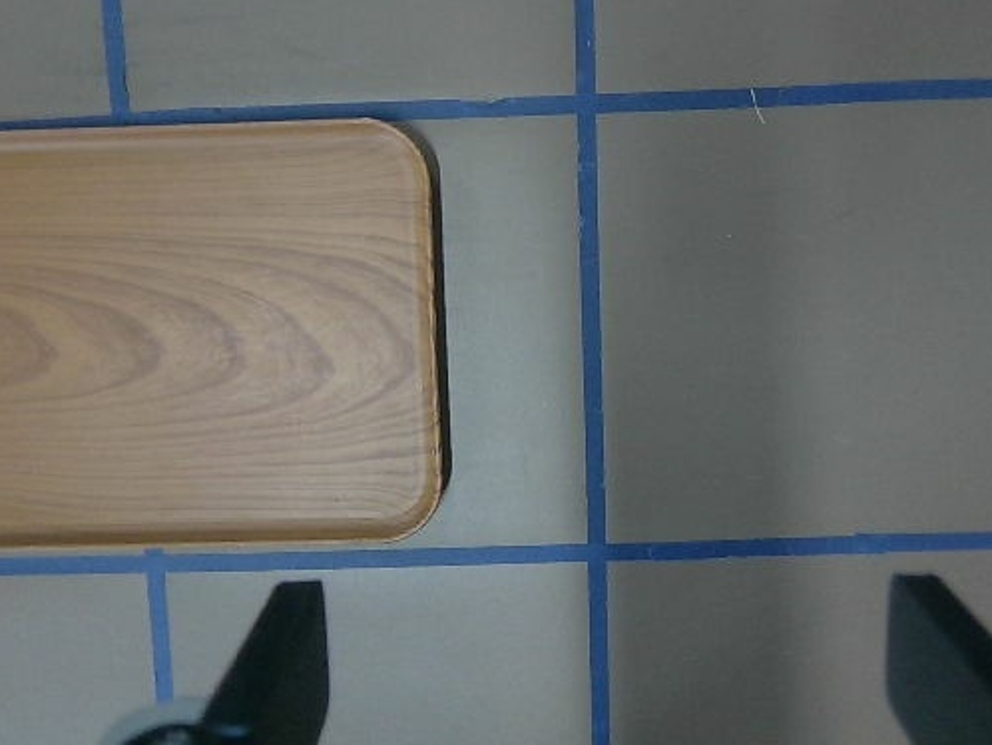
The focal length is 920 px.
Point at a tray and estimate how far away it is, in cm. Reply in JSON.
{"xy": [162, 331], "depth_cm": 49.4}
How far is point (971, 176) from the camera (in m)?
0.478
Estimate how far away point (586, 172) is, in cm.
48.3
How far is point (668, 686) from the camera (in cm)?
51.0
